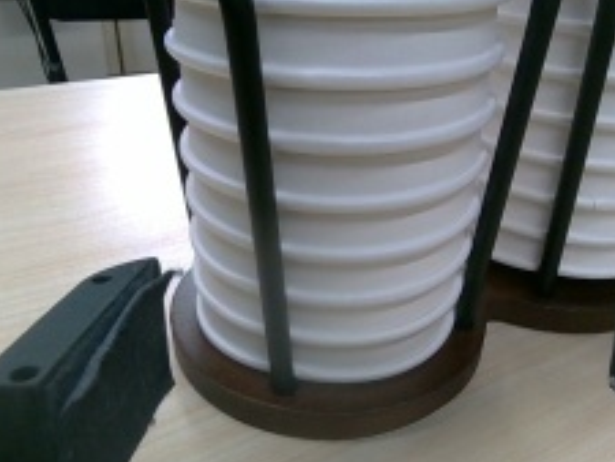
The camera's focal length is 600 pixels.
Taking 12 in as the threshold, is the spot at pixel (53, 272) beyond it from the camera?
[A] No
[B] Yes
A
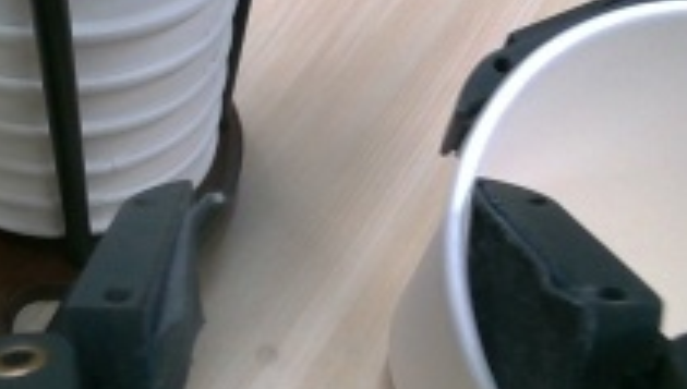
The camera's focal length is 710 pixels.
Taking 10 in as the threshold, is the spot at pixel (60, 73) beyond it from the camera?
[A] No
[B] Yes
A
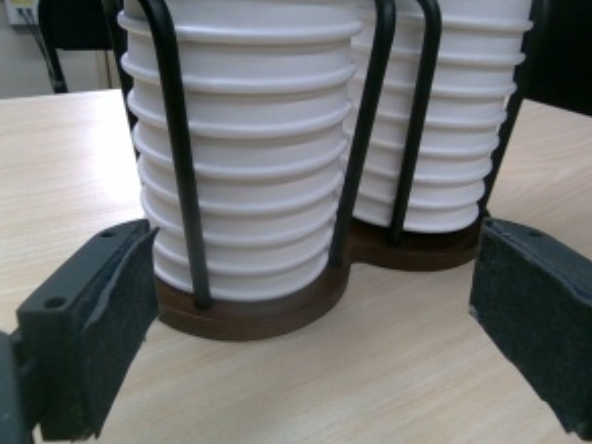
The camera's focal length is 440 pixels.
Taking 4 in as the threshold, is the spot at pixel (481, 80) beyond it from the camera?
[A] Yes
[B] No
A
